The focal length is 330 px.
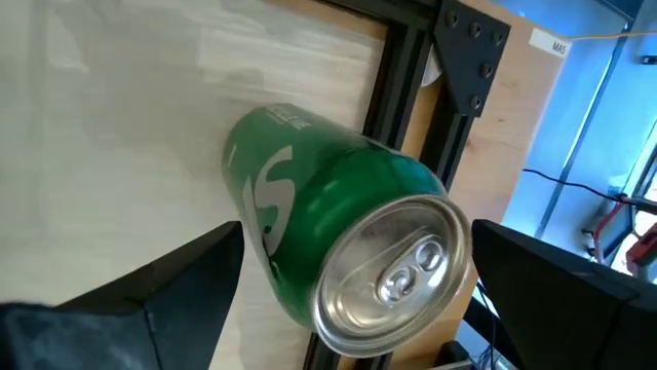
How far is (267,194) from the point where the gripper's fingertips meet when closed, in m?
0.036

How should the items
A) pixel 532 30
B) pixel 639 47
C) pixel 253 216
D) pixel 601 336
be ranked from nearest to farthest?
pixel 601 336 → pixel 253 216 → pixel 532 30 → pixel 639 47

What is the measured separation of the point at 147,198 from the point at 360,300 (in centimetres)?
13.7

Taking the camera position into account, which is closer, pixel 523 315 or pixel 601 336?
pixel 601 336

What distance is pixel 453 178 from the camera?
24.7 centimetres

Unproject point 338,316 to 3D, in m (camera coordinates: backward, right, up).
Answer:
(-0.093, 0.003, -0.036)

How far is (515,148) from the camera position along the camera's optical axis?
0.288 m

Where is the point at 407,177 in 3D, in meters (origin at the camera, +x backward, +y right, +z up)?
(-0.093, 0.022, 0.002)

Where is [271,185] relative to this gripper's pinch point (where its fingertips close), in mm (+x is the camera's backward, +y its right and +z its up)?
(-6, -30, 19)

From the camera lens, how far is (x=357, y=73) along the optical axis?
20.1 centimetres

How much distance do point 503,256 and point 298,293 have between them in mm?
57

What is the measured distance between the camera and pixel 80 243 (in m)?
0.171

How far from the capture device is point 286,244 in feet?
0.310

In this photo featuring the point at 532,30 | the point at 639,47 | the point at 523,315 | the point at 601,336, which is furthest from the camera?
the point at 639,47

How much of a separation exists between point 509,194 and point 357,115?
18.5 cm

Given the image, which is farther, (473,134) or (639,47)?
(639,47)

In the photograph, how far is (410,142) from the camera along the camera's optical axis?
23.2 cm

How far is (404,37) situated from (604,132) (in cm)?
219.6

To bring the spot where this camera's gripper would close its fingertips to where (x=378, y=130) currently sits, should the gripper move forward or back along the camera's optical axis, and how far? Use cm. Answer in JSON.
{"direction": "forward", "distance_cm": 10.1}

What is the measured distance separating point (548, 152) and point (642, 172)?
3.239ft

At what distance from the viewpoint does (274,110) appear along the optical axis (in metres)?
0.172

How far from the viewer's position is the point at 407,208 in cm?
9.1

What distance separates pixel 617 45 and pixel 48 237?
2.212 meters

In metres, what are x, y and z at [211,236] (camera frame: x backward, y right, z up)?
(-0.091, -0.032, -0.014)

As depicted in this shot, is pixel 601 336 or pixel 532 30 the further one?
pixel 532 30

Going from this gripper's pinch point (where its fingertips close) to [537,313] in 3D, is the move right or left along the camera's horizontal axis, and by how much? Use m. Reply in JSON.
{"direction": "right", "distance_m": 0.039}

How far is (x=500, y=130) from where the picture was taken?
0.889 ft
